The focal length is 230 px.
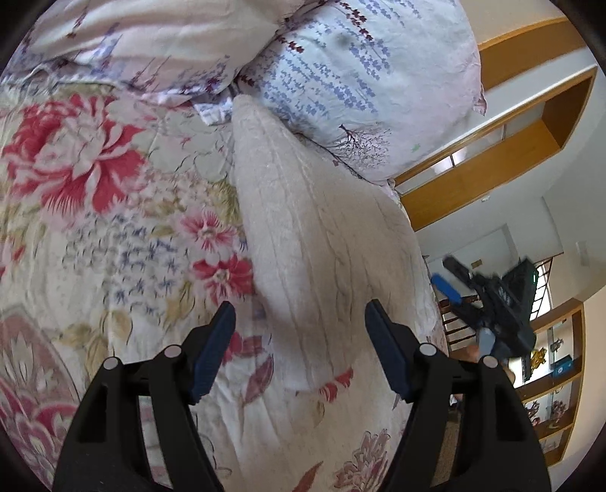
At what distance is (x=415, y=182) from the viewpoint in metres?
1.565

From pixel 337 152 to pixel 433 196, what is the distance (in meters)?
1.452

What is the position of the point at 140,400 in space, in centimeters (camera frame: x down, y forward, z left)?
(7.5, 7.3, 7.9)

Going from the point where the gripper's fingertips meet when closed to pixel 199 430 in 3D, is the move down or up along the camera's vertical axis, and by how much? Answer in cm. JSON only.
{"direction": "down", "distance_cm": 6.4}

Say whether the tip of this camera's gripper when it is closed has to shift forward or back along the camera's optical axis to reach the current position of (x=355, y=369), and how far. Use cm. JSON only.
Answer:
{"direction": "forward", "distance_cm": 6.6}

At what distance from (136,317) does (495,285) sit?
1.032ft

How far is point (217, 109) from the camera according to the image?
0.192 m

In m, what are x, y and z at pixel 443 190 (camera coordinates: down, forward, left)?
(-0.407, 1.427, -1.030)

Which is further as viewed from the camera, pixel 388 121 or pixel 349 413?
pixel 388 121

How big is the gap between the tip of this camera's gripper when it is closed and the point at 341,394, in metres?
0.108

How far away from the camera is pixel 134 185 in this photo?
115 millimetres

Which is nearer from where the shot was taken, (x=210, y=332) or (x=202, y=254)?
(x=210, y=332)

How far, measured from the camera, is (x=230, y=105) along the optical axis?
20.1 centimetres

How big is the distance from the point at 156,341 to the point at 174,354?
0.130 feet

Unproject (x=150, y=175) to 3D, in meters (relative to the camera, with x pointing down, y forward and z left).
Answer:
(-0.048, 0.126, 0.101)

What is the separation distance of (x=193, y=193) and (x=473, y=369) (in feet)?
0.619

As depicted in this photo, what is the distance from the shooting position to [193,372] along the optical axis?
0.065 meters

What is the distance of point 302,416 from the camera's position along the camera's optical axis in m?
0.135

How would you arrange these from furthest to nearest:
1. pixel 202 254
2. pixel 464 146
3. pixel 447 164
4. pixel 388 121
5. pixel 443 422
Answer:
1. pixel 447 164
2. pixel 464 146
3. pixel 388 121
4. pixel 202 254
5. pixel 443 422

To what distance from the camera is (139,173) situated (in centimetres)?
12.0

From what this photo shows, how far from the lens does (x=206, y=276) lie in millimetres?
134

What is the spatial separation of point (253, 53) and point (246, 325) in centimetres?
25.5

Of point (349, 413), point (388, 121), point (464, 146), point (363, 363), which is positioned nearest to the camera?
point (349, 413)

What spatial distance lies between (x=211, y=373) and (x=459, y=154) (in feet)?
5.823

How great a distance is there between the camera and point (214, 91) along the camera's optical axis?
7.04 inches

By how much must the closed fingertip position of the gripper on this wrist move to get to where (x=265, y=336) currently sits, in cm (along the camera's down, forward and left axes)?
(2.5, 1.6, 2.4)

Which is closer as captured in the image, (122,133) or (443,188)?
(122,133)
